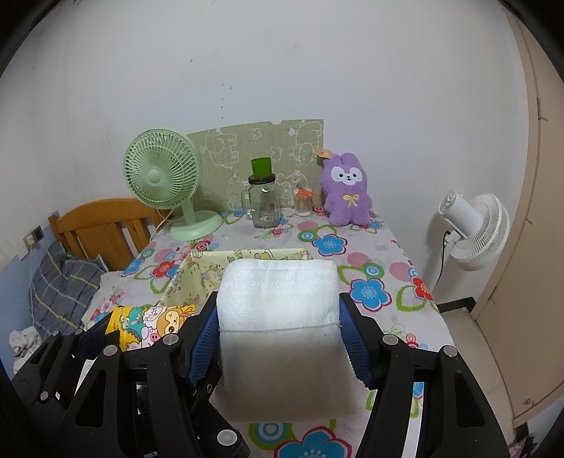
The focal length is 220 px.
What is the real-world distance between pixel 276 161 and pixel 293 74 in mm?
284

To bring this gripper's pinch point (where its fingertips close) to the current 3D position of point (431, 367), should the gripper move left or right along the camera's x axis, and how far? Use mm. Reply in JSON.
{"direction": "right", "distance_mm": 56}

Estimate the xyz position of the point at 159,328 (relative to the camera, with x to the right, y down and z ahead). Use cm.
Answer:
(-7.1, 5.1, 10.6)

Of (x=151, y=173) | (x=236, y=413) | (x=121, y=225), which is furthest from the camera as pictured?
(x=121, y=225)

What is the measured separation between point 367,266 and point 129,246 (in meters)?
0.971

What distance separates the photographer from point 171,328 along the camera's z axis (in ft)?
0.347

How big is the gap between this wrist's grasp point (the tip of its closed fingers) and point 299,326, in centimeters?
3.5

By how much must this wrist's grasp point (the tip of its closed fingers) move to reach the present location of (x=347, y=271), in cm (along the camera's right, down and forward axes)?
(13.4, 2.4, 29.4)

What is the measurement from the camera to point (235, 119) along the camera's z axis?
1.895 ft

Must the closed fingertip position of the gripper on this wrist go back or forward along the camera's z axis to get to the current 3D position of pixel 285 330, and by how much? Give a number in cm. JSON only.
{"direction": "back", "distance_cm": 3.5}

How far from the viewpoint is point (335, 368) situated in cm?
8.9

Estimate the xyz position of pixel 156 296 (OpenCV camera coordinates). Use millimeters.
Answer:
(-262, 116, 395)

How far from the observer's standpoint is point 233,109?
0.560m

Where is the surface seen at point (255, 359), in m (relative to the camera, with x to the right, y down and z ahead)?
(-0.012, 0.055, 0.090)

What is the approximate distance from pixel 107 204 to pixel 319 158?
2.826ft

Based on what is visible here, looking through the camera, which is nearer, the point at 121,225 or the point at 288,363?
the point at 288,363

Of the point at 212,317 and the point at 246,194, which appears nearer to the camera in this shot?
the point at 212,317

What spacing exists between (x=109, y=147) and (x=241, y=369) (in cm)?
93.6

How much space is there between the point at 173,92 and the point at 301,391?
0.786 m

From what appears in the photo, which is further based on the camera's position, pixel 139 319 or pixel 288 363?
pixel 139 319

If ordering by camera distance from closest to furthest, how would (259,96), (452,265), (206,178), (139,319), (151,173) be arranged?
1. (139,319)
2. (151,173)
3. (259,96)
4. (206,178)
5. (452,265)

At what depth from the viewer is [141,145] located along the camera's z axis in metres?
0.400

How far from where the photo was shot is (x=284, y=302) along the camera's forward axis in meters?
0.098

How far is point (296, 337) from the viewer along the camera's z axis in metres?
0.093

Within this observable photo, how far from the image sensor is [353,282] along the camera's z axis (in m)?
0.395

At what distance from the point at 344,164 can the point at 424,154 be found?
31.9cm

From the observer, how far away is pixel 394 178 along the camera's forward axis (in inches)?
25.40
